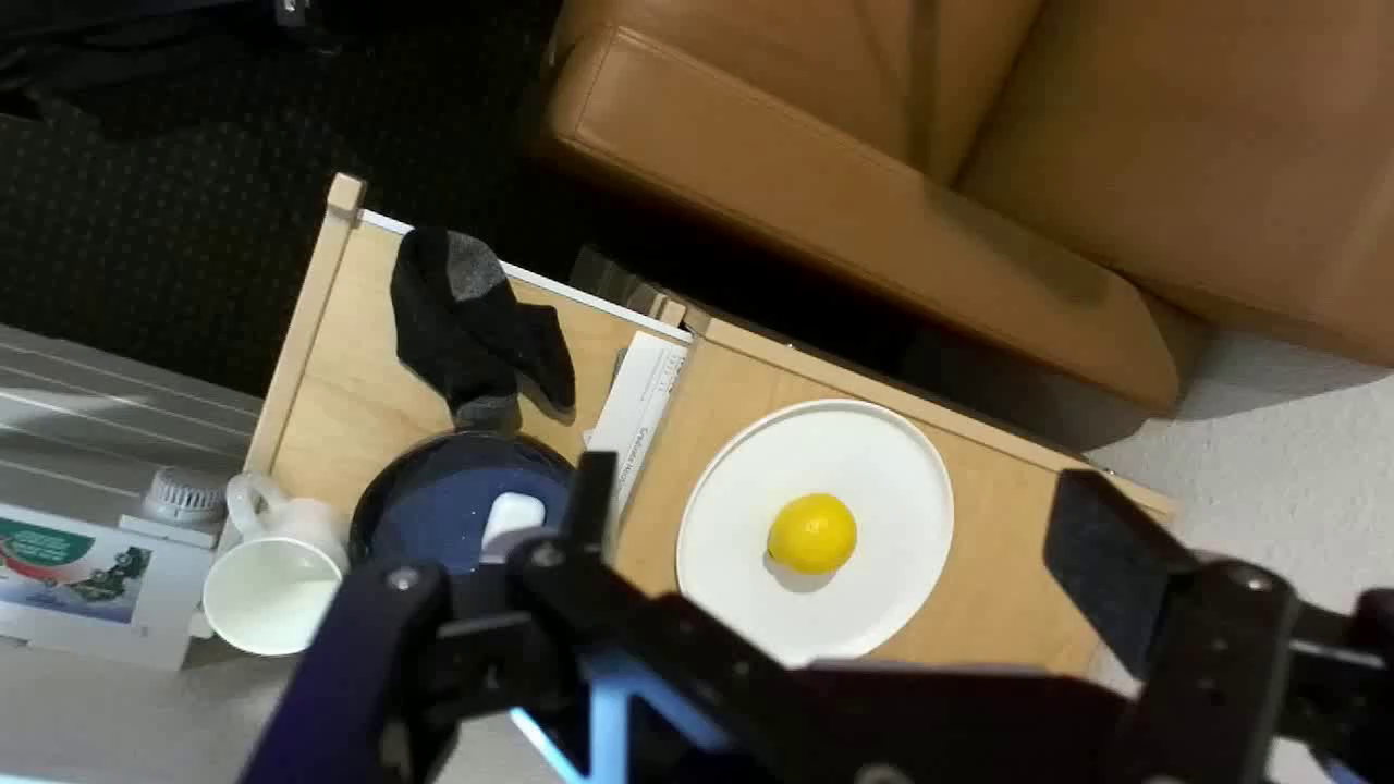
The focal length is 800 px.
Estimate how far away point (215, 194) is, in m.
1.144
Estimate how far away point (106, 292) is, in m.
1.138
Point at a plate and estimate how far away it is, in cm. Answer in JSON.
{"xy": [840, 448], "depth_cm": 70.9}
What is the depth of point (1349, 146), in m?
0.676
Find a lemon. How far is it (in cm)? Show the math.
Pixel: (815, 526)
Endpoints: (769, 533), (855, 533)
Apparent size = 855 - 769 = 86 px
Real size ≈ 7.3 cm
Depth = focal length * real size / apparent size = 800 * 7.3 / 86 = 67.9 cm
